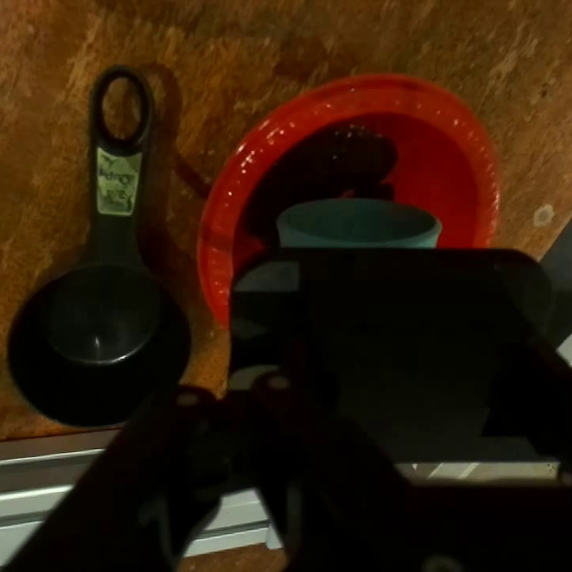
width (the handle at column 119, row 156): 21 mm
longest extent of the handle at column 119, row 156: 78 mm
